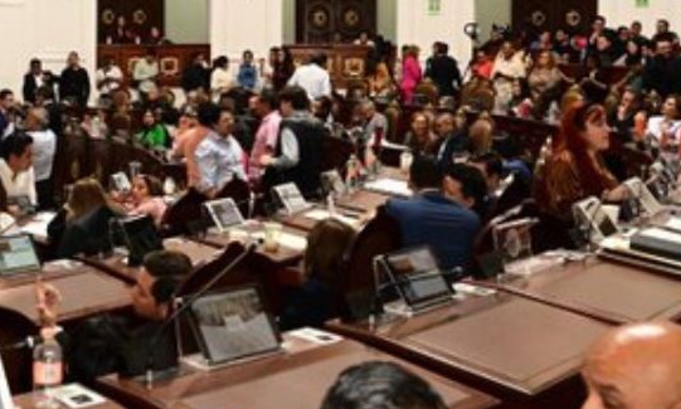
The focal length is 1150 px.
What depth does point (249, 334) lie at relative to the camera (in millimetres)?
3410

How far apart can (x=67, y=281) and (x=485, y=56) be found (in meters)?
11.9

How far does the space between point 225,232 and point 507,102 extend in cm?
775

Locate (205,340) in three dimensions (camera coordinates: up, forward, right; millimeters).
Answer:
(-390, 3293, -387)

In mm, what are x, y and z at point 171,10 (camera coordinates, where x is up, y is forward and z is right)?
(3489, 20348, -3024)

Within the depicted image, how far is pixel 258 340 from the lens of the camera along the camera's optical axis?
342 cm

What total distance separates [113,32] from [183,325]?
16.0 meters

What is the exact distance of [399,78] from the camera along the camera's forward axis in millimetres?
16261

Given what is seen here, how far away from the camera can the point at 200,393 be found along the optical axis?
3.06m

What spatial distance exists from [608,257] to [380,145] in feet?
21.7

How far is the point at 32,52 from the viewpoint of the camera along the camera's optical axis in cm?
1695

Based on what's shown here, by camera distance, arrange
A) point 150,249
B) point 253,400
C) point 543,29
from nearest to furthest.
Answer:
point 253,400
point 150,249
point 543,29

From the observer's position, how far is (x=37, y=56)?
17.2 meters

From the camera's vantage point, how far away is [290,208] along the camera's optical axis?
23.0 feet

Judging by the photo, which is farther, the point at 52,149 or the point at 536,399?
the point at 52,149

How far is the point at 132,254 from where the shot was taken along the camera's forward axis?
5.07 metres

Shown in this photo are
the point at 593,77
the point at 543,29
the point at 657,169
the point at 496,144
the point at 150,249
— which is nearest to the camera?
the point at 150,249

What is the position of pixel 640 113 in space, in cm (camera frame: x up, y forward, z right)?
(86, 1117, 278)

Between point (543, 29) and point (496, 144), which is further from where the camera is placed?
point (543, 29)

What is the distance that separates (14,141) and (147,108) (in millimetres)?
5606

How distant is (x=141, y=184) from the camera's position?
24.9ft

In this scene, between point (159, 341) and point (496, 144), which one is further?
point (496, 144)

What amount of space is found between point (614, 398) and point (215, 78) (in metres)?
15.9
